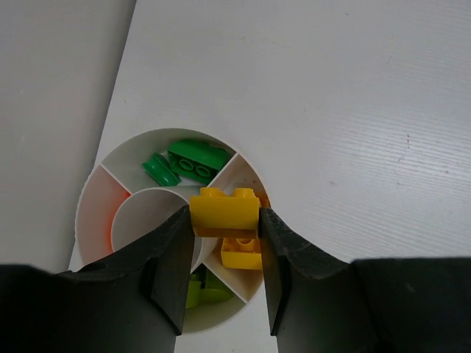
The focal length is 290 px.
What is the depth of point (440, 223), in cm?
26.5
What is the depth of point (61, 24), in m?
0.243
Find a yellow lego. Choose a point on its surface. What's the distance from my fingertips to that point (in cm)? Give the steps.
Where the fingertips would meet: pixel (226, 212), depth ≈ 14.9 cm
Yellow lego: pixel (219, 215), depth ≈ 13.2 cm
Ahead = object depth - fingertip depth = 13.2 - 14.9 = -1.7 cm
Right of the fingertips ≈ -0.2 cm
Down from the fingertips ≈ 0.0 cm
Straight-line distance = √(ahead² + right² + down²) = √((-1.7)² + (-0.2)² + 0.0²) = 1.7 cm
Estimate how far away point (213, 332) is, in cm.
29.4
